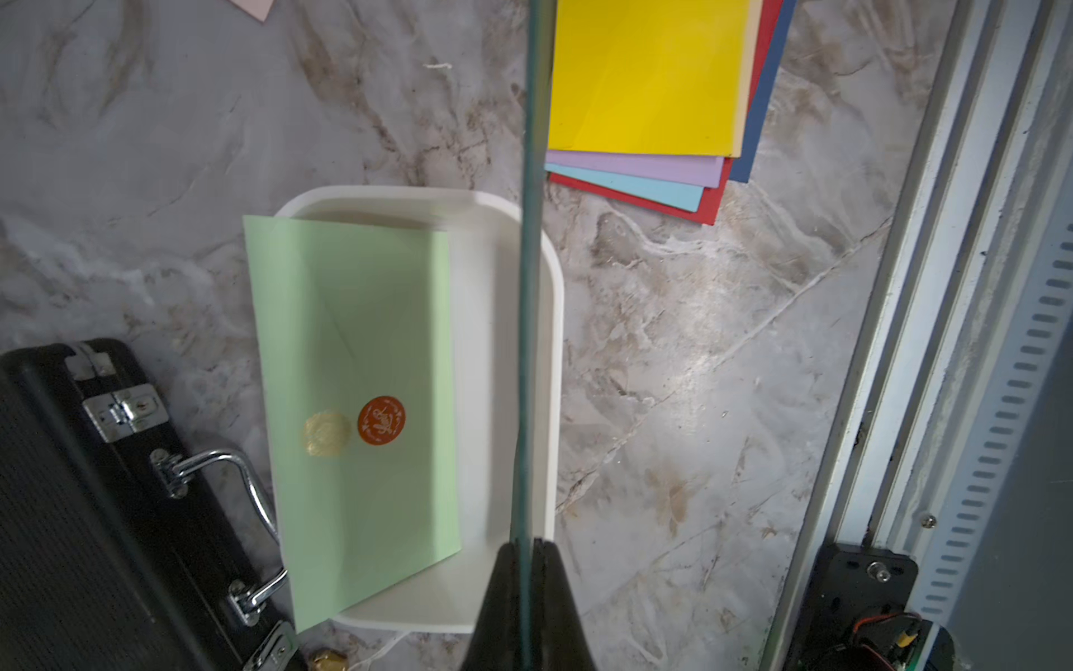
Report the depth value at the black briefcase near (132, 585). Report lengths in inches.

9.0 inches

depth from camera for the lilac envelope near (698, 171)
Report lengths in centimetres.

23.4 centimetres

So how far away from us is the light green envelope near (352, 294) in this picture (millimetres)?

210 millimetres

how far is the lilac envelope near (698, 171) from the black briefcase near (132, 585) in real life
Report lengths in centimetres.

42.1 centimetres

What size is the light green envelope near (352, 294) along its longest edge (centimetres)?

21.0 centimetres

